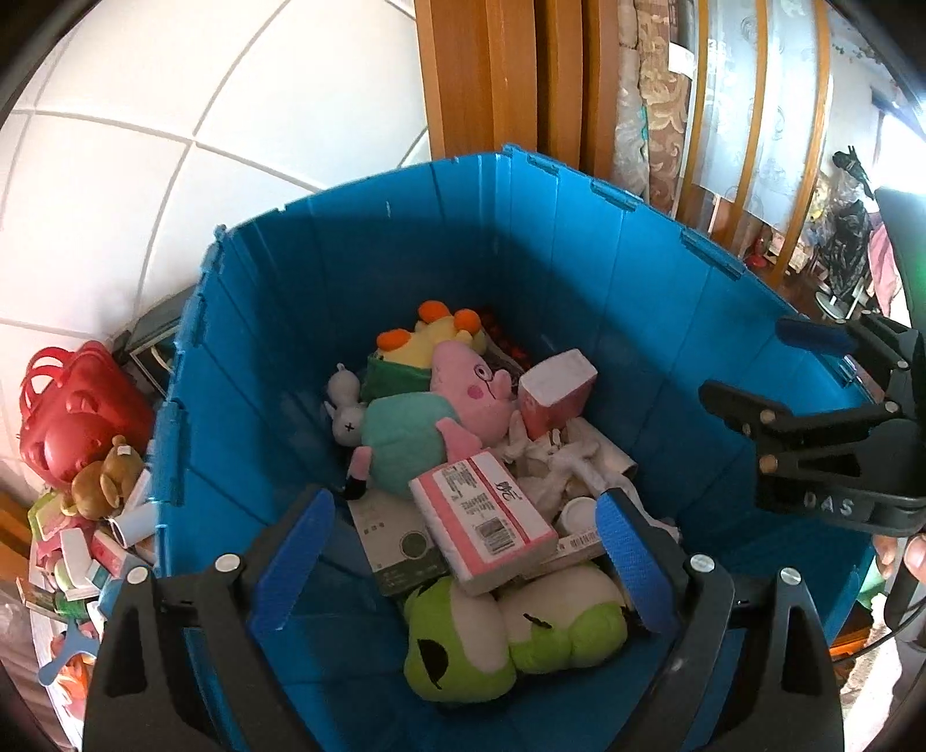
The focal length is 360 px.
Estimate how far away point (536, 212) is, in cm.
38.8
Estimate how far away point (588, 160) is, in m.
0.70
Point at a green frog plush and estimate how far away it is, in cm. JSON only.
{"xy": [521, 637], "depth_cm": 23.6}
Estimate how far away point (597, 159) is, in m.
0.69
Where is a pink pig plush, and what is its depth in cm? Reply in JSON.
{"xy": [463, 382], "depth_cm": 37.8}
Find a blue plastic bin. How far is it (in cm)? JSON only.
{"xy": [579, 243], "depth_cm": 34.6}
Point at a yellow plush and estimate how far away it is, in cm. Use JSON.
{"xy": [434, 336], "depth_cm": 44.3}
